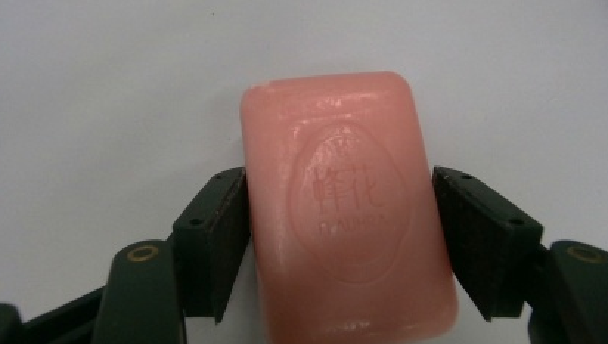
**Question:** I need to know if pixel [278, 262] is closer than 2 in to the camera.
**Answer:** No.

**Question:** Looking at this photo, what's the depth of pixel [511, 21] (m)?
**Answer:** 0.137 m.

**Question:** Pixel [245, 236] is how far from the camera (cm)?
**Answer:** 9.0 cm.

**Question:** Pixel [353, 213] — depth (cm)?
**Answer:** 8.1 cm.

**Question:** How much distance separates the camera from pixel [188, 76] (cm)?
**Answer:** 12.0 cm.

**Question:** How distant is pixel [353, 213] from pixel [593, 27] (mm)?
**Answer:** 149 mm.

